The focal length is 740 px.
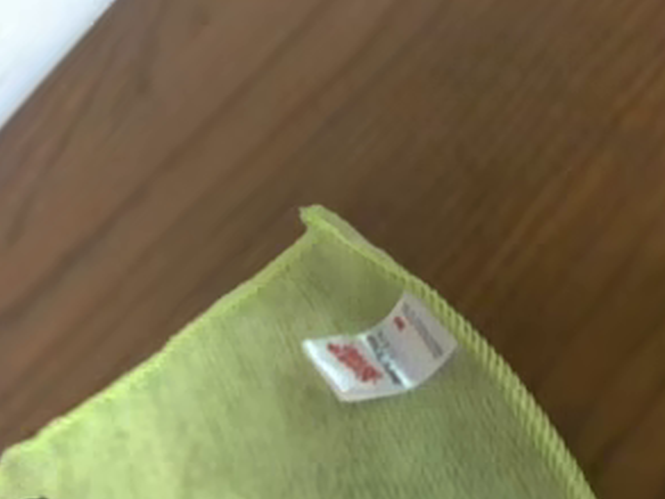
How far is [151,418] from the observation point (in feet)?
0.727

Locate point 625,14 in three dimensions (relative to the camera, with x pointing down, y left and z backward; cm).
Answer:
(-6.7, -8.3, -20.5)

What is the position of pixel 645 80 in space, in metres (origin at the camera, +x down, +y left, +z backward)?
(-0.045, -0.084, -0.192)

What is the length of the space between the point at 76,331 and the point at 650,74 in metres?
0.195

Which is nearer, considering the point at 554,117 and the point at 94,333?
the point at 554,117

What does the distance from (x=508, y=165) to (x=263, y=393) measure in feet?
0.304

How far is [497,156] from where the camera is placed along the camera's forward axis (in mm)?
205

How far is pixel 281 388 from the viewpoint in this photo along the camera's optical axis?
20.5 cm

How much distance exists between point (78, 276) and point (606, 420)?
185mm

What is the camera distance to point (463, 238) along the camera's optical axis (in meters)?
0.198

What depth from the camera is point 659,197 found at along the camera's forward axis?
0.176 metres

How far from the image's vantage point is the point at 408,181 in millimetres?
216

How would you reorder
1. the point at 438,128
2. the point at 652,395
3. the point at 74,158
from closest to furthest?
1. the point at 652,395
2. the point at 438,128
3. the point at 74,158

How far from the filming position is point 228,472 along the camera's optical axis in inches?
7.92

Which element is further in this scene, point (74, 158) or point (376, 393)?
point (74, 158)

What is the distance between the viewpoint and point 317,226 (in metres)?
0.224

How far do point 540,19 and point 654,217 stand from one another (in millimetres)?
77

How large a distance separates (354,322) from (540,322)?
0.170ft

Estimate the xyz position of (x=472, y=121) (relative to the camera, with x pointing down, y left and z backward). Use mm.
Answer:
(-37, -41, -214)

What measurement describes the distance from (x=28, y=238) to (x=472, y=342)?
7.26 inches

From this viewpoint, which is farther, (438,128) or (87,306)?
(87,306)

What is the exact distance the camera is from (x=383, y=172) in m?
0.221

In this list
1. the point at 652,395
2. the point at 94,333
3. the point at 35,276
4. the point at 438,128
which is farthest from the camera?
the point at 35,276
